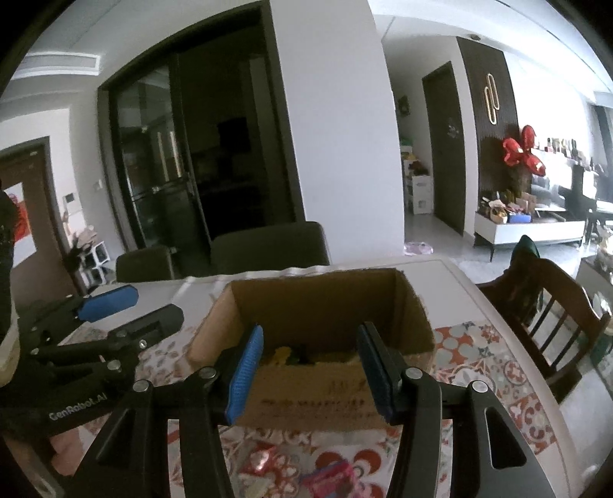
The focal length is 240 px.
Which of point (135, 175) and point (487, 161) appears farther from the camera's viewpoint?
point (487, 161)

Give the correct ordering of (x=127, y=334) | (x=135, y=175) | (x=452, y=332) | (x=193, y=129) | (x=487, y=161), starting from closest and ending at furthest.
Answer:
(x=127, y=334)
(x=452, y=332)
(x=193, y=129)
(x=135, y=175)
(x=487, y=161)

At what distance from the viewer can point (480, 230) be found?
1.91 m

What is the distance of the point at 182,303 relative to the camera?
582 mm

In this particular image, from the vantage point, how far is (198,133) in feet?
4.27

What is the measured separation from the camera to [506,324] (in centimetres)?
31.9

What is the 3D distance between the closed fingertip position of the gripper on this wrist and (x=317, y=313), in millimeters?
198

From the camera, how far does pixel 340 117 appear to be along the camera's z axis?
1104 millimetres

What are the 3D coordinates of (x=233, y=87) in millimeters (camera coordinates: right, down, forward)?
(-513, -1172, 1190)

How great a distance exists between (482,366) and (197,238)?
1.77 meters

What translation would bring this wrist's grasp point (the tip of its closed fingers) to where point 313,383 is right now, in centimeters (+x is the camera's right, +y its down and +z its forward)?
(0.2, 6.5, 5.3)

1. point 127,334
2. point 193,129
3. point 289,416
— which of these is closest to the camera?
point 127,334

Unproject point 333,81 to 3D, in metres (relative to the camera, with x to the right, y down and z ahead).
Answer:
(0.127, -0.996, 1.006)

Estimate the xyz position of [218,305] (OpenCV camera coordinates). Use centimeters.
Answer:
(-11.4, 5.1, 27.4)

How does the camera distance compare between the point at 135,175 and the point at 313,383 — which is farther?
the point at 135,175

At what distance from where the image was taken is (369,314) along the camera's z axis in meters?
0.32

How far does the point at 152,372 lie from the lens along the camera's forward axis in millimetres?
354

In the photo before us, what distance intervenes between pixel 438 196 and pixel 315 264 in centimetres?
301.7

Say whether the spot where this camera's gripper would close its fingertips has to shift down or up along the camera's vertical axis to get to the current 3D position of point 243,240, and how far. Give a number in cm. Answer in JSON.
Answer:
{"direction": "up", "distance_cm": 10.9}

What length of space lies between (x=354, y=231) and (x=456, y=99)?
2146 millimetres

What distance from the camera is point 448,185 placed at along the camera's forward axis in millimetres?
2578

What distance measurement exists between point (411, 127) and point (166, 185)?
11.898 feet

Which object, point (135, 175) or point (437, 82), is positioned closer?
point (135, 175)

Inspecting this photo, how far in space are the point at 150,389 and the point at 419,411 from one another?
0.09 meters

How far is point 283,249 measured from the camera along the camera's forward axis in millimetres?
692

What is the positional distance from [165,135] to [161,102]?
0.28 m

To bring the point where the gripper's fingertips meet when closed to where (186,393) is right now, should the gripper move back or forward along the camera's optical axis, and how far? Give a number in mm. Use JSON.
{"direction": "back", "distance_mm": 66}
